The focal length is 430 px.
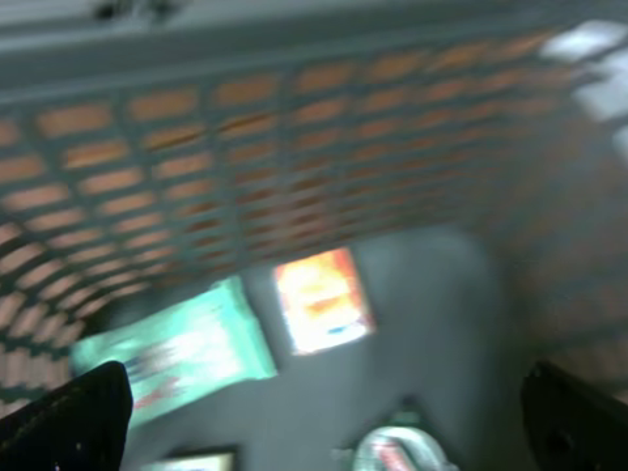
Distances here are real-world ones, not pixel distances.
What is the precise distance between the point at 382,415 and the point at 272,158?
218 millimetres

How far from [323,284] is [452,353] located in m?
0.122

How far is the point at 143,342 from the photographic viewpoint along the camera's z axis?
0.312m

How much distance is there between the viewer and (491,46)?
8.28 inches

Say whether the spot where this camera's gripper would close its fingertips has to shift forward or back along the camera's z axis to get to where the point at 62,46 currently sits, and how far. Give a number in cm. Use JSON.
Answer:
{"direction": "forward", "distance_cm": 5.5}

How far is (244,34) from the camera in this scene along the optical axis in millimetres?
165

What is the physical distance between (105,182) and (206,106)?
0.068 meters

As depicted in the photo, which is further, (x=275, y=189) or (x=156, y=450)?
(x=156, y=450)

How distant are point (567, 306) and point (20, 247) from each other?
35.6 centimetres

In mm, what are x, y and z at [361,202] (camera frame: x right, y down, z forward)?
(35, -25, 315)

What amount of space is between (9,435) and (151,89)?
5.56 inches

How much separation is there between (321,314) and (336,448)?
0.102m

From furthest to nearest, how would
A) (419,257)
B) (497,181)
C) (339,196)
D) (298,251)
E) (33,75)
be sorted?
(419,257) → (298,251) → (497,181) → (339,196) → (33,75)

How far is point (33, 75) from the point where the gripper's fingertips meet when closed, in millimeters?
150

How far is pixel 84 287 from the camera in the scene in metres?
0.298

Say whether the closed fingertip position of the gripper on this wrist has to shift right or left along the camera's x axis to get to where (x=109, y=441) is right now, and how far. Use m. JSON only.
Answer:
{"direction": "left", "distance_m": 0.045}

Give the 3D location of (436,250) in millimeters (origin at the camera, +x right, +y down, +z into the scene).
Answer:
(113, 14, 389)

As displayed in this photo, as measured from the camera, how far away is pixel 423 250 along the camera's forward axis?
1.272ft

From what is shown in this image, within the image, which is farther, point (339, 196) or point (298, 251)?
point (298, 251)

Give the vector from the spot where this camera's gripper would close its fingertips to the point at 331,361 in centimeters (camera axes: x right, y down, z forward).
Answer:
(1.4, 6.8, 24.9)

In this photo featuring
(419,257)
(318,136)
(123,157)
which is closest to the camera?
(123,157)

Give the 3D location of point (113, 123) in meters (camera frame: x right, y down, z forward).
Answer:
(-0.086, -0.048, 0.183)

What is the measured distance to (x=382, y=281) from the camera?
0.373 meters

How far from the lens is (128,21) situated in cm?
15.2

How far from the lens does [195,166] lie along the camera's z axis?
0.224m

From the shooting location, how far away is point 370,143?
9.93 inches
